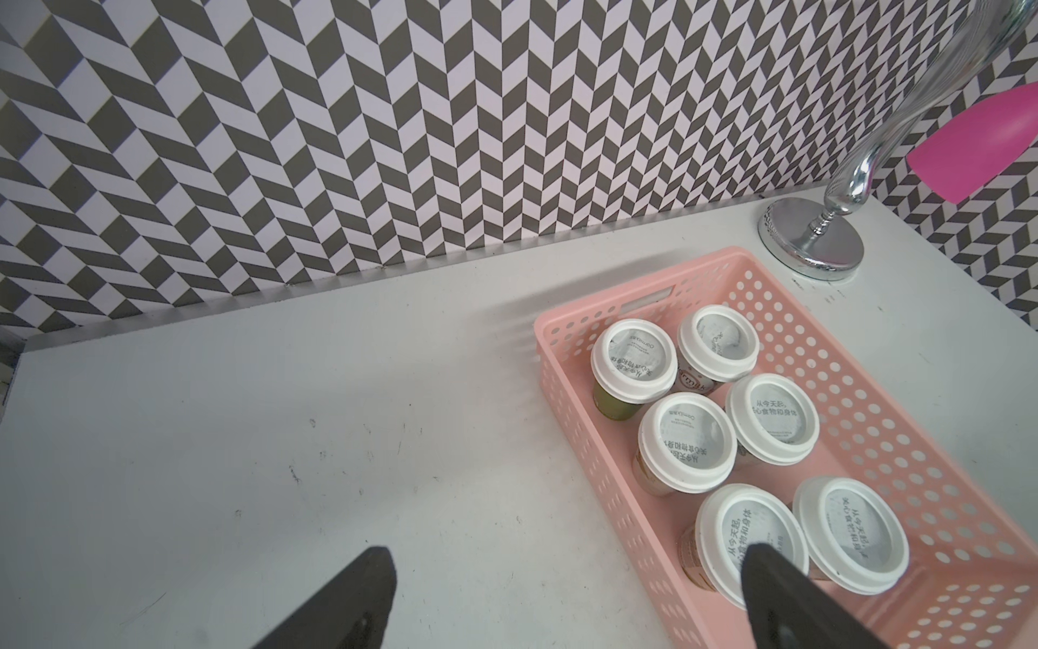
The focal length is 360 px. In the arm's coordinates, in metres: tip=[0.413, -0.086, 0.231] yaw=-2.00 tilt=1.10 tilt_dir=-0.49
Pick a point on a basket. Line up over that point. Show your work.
Basket: at (876, 415)
Where the gripper would land: (513, 598)
Offset right in the image ≈ 0.308 m
Offset up in the image ≈ 0.125 m
Image right, in the arm's axes = (cos(yaw), sin(yaw)) = (cos(-2.00), sin(-2.00)) = (-0.416, -0.909)
Image up, in the arm's axes = (-sin(yaw), cos(yaw)) = (0.909, -0.416)
Move = offset right × image right + offset up × image up = 0.308 × (-0.416, -0.909) + 0.125 × (0.909, -0.416) = (-0.015, -0.332) m
Target = tip + move = (0.413, -0.086) + (-0.015, -0.332) = (0.398, -0.418) m
Distance to move = √((-0.015)² + (-0.332)²) = 0.332 m
Lined up to begin with (within 0.02 m)? 0.332 ≥ 0.02, so no
